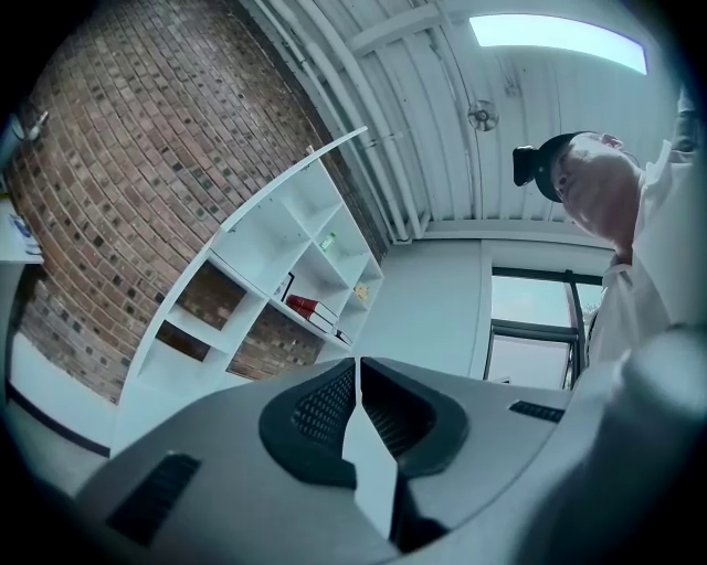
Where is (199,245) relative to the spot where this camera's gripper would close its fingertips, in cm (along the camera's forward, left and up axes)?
(48.7, 71.6, 20.5)

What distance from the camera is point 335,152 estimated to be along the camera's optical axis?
1206 millimetres

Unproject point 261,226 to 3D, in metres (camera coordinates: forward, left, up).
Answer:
(0.765, 0.470, 0.263)

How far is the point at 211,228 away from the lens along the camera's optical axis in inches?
24.85

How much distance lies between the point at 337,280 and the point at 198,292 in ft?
2.439

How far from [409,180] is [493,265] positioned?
127.9cm

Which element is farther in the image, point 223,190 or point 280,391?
point 223,190

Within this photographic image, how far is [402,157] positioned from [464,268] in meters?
1.223

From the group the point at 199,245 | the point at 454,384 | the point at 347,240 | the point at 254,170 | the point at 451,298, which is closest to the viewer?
the point at 454,384

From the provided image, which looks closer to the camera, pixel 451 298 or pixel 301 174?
pixel 301 174

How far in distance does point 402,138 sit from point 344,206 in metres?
1.050

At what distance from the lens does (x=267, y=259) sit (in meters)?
0.814

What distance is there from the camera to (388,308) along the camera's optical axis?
1.519 metres

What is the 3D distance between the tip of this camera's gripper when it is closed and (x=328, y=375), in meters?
0.034

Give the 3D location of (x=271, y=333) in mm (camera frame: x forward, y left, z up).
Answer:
(920, 498, -335)

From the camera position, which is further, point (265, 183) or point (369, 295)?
point (369, 295)

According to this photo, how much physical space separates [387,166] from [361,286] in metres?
1.232

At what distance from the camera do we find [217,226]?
65.2cm

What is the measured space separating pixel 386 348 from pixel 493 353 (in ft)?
3.109

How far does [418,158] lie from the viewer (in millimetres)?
1333

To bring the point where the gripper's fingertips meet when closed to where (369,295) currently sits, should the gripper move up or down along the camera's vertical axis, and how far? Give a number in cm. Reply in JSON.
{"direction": "down", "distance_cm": 7.8}

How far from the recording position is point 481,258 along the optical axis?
135.5 cm

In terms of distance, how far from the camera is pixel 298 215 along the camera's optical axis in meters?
0.935

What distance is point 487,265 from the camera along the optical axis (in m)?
1.284

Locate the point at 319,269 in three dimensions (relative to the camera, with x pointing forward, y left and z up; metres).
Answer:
(0.990, 0.205, 0.052)

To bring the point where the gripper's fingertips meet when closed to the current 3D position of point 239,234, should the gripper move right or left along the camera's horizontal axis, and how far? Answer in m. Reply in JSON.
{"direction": "left", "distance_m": 0.547}

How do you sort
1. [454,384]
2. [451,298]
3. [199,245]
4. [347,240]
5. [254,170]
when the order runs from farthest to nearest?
1. [451,298]
2. [347,240]
3. [254,170]
4. [199,245]
5. [454,384]
